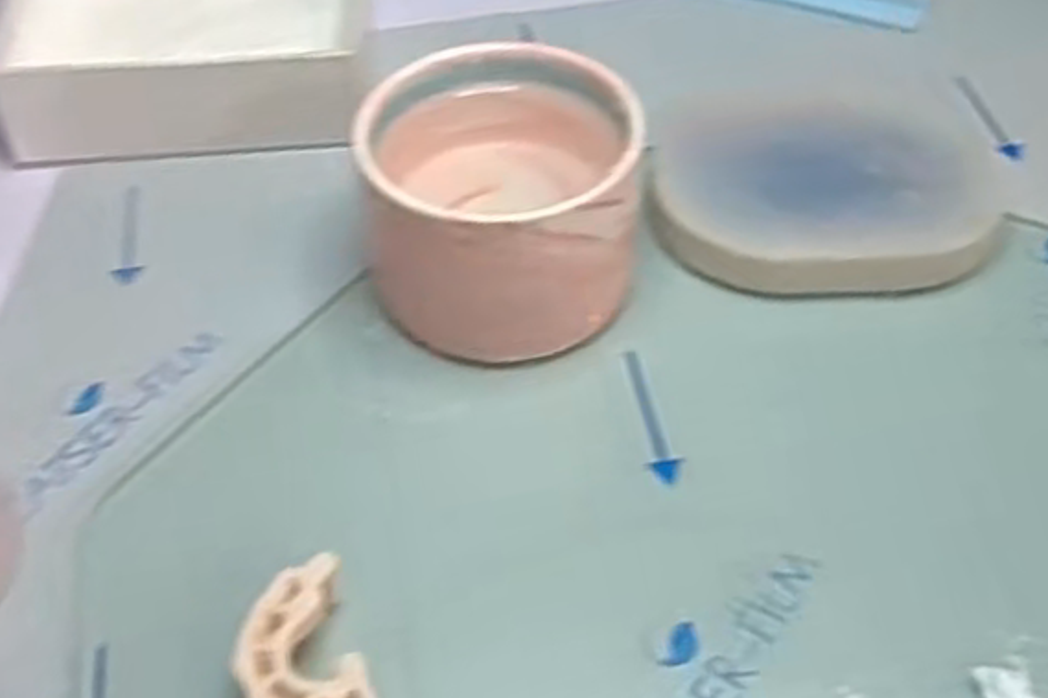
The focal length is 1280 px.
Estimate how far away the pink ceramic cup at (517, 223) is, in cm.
37.9
